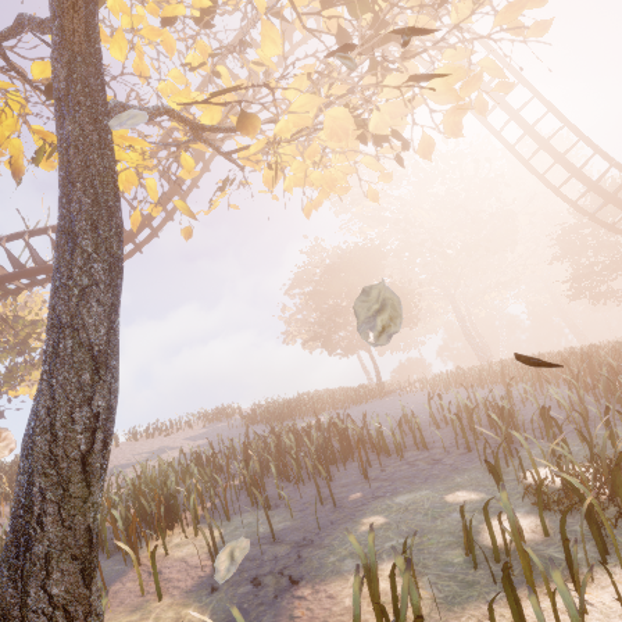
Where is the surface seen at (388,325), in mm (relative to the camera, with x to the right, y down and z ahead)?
(373, 77, 2178)

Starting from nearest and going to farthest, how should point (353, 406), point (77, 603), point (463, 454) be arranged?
point (77, 603) < point (463, 454) < point (353, 406)

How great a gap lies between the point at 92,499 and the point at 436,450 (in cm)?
963

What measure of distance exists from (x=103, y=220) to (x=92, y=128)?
66 cm

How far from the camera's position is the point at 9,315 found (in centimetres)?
2249

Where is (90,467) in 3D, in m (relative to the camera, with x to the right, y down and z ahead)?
(-1.25, 0.89, 2.44)

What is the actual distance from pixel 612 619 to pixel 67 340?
491 centimetres

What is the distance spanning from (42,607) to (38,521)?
431 mm

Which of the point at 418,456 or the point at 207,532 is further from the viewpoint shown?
the point at 418,456

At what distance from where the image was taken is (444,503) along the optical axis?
7.39 metres

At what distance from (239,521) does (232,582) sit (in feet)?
9.56

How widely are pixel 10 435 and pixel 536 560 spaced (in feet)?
14.6

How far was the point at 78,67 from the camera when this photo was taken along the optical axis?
9.82ft

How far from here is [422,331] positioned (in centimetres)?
7746

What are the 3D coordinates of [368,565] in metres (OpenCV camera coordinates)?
(0.59, 2.64, 4.51)

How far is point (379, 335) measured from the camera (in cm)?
213

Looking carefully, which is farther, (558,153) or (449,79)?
(558,153)

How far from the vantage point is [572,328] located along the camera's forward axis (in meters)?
56.9

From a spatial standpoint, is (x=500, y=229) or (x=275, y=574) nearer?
(x=275, y=574)

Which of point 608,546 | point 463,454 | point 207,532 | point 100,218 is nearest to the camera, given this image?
point 100,218

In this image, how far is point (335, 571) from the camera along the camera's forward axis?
5903 millimetres

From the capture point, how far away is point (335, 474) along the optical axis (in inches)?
436

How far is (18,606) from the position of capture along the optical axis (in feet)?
7.32
